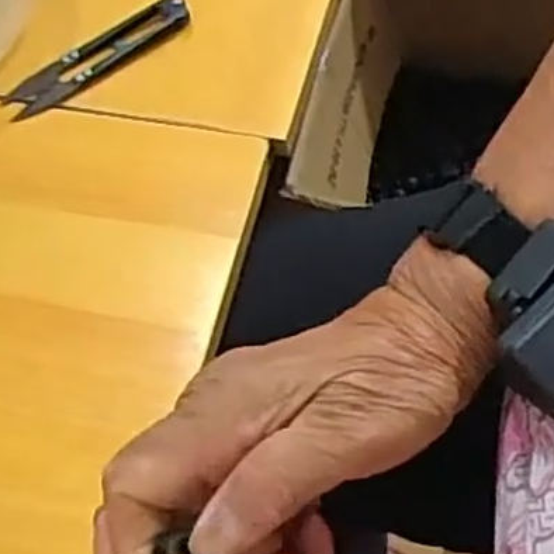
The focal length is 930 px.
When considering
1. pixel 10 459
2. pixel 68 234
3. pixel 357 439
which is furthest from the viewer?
pixel 68 234

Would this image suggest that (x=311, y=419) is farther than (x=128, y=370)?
No

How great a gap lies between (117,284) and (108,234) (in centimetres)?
2.6

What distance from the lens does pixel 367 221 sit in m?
0.435

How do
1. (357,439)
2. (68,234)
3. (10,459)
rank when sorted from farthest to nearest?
(68,234)
(10,459)
(357,439)

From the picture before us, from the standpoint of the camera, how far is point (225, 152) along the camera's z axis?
44.4 centimetres

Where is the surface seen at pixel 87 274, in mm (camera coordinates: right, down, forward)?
(-84, -1, 420)

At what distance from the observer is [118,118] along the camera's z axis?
458 mm

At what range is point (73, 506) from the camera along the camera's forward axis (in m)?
0.375

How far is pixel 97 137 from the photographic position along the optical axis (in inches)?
17.78

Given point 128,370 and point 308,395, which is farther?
point 128,370

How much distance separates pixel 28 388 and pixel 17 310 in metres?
0.037

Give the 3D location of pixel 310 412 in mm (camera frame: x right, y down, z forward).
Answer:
(10, 41, 279)

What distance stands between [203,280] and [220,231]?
25 millimetres

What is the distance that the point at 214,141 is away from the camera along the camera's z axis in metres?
0.447

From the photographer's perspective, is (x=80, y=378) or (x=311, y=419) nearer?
(x=311, y=419)

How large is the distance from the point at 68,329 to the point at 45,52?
0.182m

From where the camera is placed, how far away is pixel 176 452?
0.943 feet

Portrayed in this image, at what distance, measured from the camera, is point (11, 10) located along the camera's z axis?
49.6 cm

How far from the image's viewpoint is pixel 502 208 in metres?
0.302

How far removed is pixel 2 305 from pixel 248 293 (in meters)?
0.108

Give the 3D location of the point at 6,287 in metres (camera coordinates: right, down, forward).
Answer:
(-0.120, 0.005, 0.423)

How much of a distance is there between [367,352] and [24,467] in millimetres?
172
